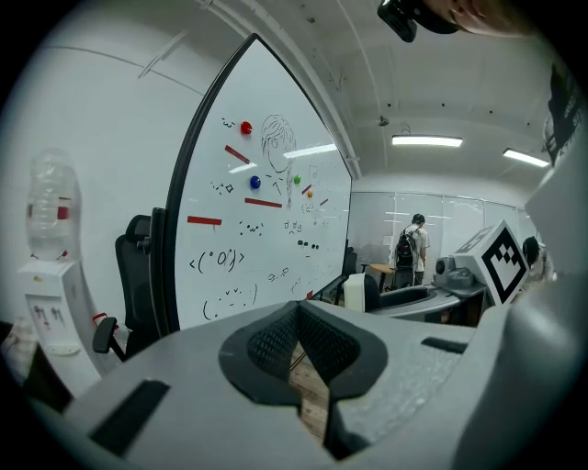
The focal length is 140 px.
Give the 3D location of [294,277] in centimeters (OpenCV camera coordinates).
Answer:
(-0.1, 16.2, 50.0)

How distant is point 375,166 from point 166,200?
147.85 inches

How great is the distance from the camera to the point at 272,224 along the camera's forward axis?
0.374m

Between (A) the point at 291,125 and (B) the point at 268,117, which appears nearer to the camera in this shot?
(B) the point at 268,117

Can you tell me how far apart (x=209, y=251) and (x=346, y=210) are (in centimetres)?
105.7

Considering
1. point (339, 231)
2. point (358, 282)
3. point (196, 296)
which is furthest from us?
point (339, 231)

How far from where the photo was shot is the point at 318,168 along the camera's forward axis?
1.894ft

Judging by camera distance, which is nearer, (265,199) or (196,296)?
(196,296)

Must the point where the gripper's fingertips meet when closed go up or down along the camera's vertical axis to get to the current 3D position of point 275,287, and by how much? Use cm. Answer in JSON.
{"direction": "down", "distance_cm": 11.3}

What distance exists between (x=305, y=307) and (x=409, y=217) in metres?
3.433

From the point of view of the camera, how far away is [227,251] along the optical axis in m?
0.268

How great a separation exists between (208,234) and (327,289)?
809mm

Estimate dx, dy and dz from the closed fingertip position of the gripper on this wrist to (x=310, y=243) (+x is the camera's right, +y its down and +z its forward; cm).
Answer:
(5.7, -1.3, 46.9)

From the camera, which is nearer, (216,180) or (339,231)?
(216,180)

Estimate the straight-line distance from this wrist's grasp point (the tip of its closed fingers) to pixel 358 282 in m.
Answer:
0.061

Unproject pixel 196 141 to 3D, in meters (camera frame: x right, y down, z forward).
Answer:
(-0.169, -0.159, 0.182)

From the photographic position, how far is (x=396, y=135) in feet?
5.537

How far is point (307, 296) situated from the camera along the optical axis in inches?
24.08

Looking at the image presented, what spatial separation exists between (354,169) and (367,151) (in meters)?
0.611

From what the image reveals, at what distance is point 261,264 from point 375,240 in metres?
3.110

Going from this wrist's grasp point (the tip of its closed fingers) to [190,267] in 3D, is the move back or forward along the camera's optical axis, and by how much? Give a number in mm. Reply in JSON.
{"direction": "forward", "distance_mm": 96}

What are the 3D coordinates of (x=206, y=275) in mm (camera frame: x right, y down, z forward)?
(-168, 80, 232)

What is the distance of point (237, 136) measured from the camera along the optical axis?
247 mm

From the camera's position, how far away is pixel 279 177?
37.8 cm

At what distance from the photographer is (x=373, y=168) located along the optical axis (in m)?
2.873

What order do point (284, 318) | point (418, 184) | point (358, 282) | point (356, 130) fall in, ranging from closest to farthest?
1. point (284, 318)
2. point (358, 282)
3. point (356, 130)
4. point (418, 184)

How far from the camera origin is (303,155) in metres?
0.469
